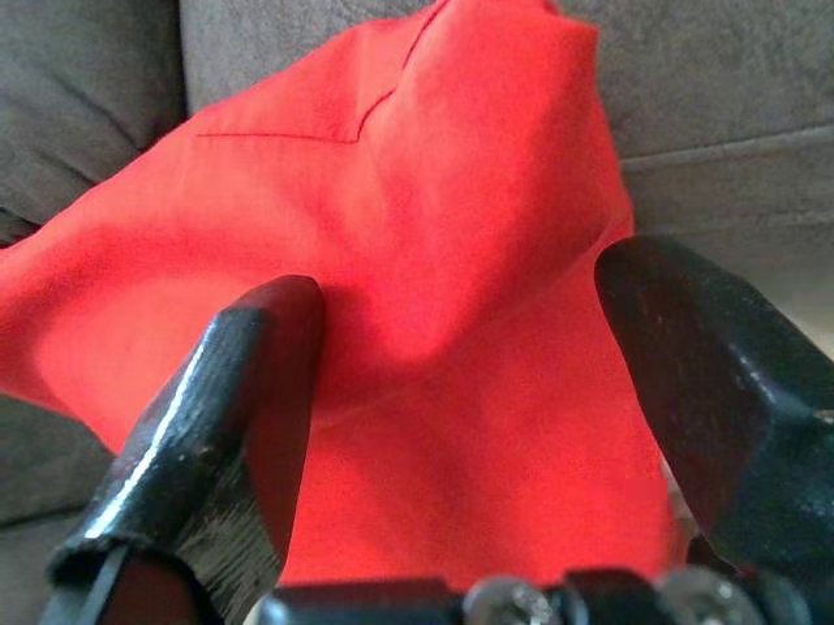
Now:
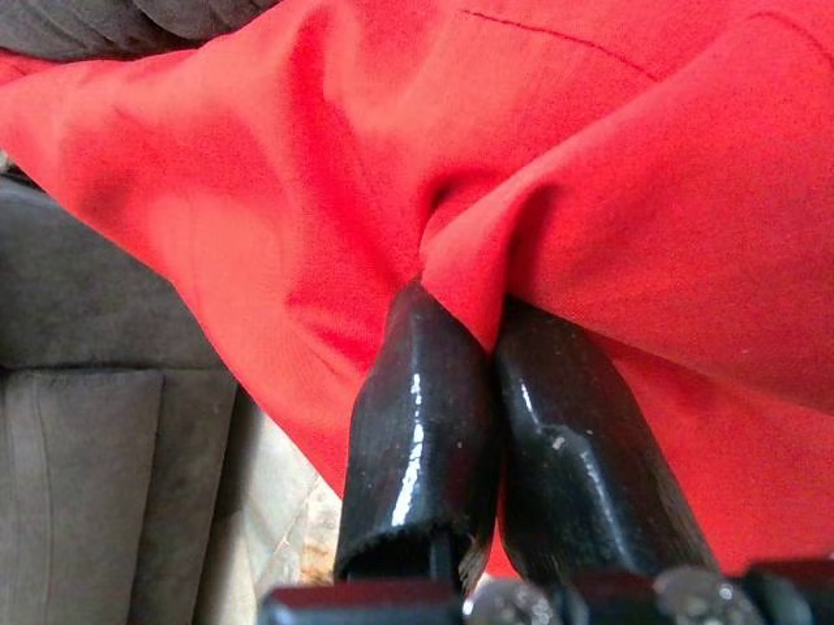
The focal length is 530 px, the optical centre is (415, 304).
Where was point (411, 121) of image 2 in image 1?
[174, 297]
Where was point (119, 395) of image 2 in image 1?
hidden
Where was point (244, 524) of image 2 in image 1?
out of view
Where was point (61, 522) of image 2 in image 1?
out of view
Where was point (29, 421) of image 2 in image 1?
out of view
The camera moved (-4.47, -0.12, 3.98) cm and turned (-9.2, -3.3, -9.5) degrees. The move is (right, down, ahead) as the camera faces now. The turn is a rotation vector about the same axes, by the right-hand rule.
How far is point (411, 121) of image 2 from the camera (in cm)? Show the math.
In image 1: (174, 297)
Lens distortion: small
With the camera's turn undone = (174, 297) rotated by (9.2, 3.3, 9.5) degrees = (217, 175)
Disparity in x = 217 - 411 = -194 px
Pixels from centre = 217 - 415 = -198 px
Depth = (focal length * move right - pixels from centre * move ahead) / disparity = (530 * (-4.47) - (-198) * 3.98) / (-194) = (-2369.1 - (-788.04)) / (-194) = -1581.06 / (-194) = 8.1 cm
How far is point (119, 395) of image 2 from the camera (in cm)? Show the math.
In image 1: hidden, so can't triangulate
Depth: about 80.7 cm
